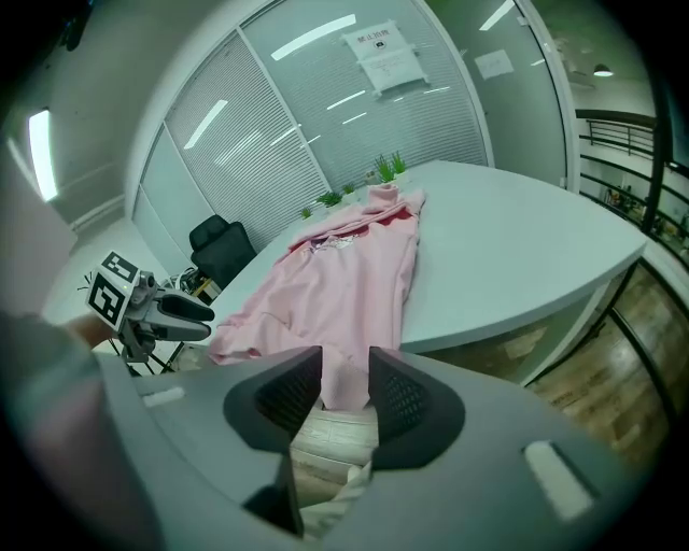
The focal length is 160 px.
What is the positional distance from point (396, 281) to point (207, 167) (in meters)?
1.745

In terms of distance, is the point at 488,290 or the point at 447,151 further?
the point at 447,151

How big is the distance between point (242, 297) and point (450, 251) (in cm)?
45.9

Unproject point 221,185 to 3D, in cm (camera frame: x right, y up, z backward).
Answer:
(-105.8, 72.1, -110.5)

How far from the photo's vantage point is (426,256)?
198mm

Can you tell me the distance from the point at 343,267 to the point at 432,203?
0.810 feet

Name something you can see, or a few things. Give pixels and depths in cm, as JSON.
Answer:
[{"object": "shirt", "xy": [345, 269], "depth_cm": 24.0}]

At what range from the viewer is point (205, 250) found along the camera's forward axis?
1.097 meters

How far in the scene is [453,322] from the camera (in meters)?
0.117

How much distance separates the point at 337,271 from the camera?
0.244 metres

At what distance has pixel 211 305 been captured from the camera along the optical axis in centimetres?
48.3

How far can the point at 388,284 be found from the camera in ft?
0.518

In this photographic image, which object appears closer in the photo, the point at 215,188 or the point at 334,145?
the point at 334,145

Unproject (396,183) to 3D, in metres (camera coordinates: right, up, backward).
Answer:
(0.167, 0.277, -0.475)

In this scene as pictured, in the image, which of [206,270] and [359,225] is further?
[206,270]

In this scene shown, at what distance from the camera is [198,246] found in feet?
3.416

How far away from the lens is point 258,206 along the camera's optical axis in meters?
1.191

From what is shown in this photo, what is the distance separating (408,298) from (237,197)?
1532mm
